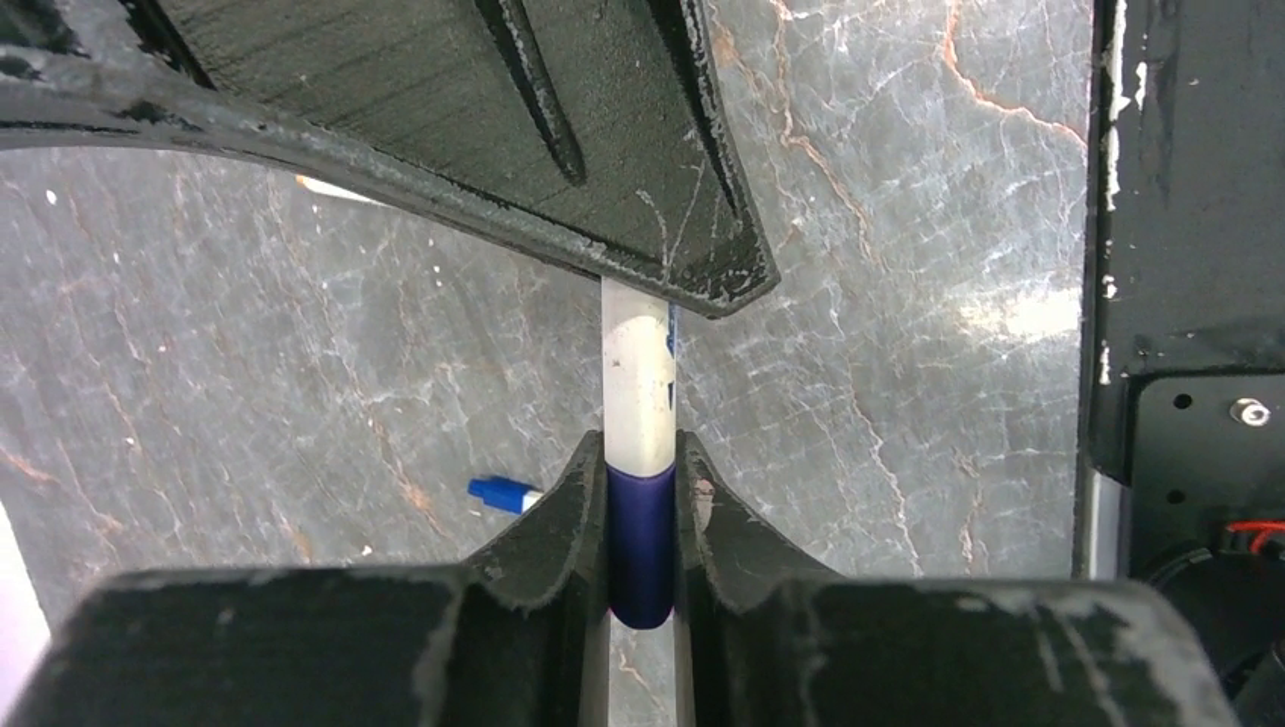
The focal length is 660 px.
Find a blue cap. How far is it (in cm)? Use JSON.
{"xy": [502, 491], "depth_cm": 34.6}
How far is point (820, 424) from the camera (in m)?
0.300
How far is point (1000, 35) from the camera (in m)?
0.243
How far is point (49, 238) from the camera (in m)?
0.403
